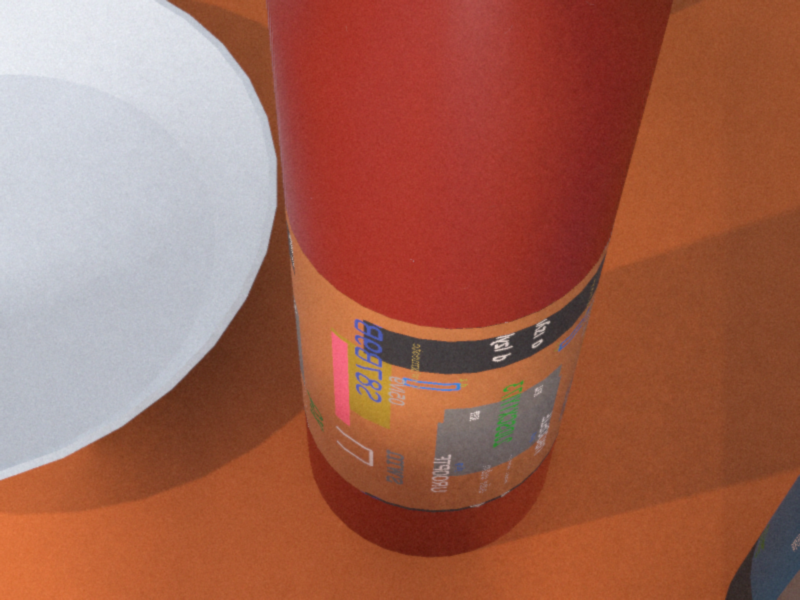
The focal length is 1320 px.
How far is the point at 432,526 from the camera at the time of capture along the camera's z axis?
43.5 cm

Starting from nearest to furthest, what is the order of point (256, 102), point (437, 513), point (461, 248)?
point (461, 248) < point (437, 513) < point (256, 102)

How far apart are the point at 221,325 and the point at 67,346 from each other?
0.250 ft

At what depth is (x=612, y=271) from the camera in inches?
20.58

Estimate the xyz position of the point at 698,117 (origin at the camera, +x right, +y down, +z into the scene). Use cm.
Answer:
(12.8, -7.8, 56.5)

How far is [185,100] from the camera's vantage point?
0.54 metres

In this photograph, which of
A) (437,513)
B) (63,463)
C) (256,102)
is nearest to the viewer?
(437,513)

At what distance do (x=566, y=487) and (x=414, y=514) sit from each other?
0.07m

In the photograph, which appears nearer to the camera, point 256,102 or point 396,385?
point 396,385

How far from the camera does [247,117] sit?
0.51m

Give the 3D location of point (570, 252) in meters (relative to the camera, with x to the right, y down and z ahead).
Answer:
(0.041, -0.011, 0.314)

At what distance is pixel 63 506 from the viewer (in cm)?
46.6

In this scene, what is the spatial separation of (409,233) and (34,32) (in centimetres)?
32.0

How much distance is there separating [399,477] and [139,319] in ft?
0.48

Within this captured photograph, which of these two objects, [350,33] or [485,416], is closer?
[350,33]

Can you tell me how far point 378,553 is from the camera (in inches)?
18.06

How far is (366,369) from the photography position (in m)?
0.36

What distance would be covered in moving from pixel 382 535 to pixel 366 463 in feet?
0.17

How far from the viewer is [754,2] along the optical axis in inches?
23.69

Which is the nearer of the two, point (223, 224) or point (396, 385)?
point (396, 385)

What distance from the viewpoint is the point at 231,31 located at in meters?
0.59

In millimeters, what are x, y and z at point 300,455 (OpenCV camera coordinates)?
(-36, 56, 478)

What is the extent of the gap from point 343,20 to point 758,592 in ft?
0.78
